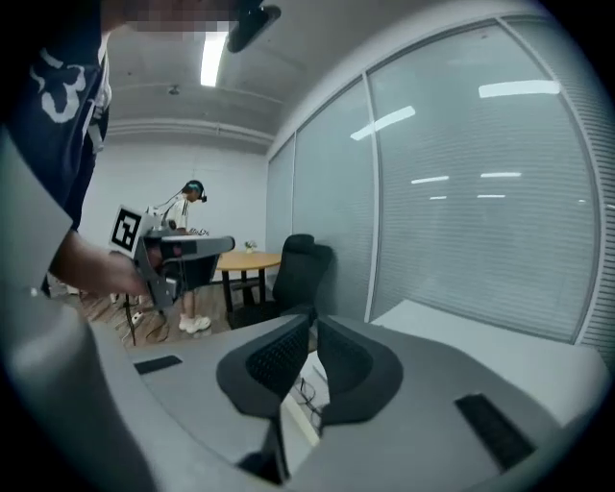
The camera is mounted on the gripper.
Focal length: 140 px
- camera-to-point at (237,276) distance: 264.4 cm
- shallower of the point at (375,264) and the point at (244,148): the point at (375,264)
- the point at (331,198) depth: 113.0 cm
- estimated depth of the point at (261,317): 97.2 cm
- more distant: the point at (396,278) or the point at (329,311): the point at (329,311)
- the point at (244,148)–the point at (331,198) distance: 241.4 cm
